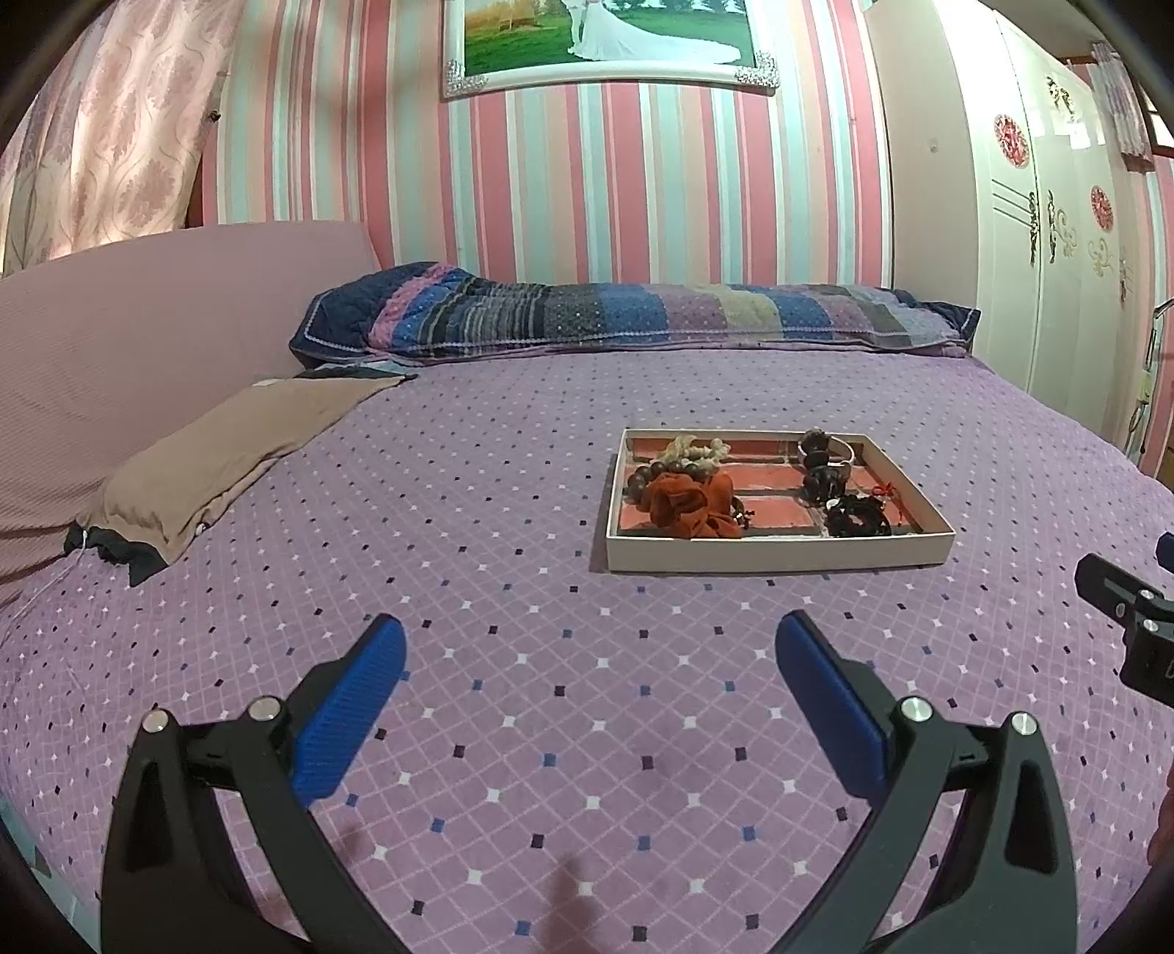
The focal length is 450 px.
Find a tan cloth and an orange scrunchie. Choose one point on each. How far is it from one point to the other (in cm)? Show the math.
Tan cloth: at (205, 481), depth ≈ 51.1 cm
Orange scrunchie: at (687, 508), depth ≈ 35.5 cm
Gap across the image ≈ 66.7 cm
Depth gap = 51.1 - 35.5 = 15.6 cm
Straight-line distance = sqrt(gap across the image^2 + depth gap^2) = sqrt(66.7^2 + 15.6^2) = 68.5 cm
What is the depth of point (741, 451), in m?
0.56
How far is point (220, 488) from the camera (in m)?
0.51
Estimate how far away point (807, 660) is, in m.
0.09
